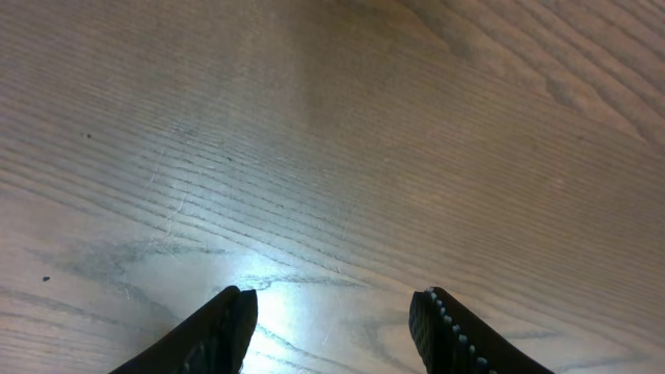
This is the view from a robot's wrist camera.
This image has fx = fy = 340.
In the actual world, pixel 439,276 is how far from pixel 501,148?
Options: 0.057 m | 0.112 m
0.112 m
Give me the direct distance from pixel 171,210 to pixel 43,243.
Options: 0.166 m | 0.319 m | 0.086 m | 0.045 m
0.086 m
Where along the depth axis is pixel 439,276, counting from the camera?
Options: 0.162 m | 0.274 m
0.274 m
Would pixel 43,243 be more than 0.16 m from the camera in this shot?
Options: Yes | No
Yes
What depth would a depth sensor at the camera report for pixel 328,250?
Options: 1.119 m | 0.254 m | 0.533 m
0.254 m
